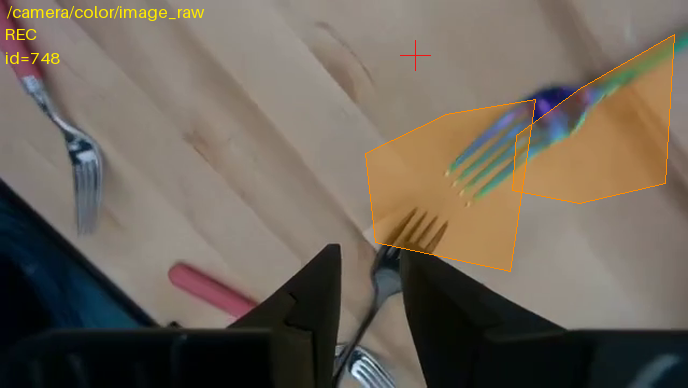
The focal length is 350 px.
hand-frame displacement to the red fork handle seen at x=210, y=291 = Left 103 millimetres, down 93 millimetres and forward 110 millimetres
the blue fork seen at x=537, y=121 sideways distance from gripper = Right 77 millimetres
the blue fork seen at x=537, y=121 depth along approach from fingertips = 61 millimetres
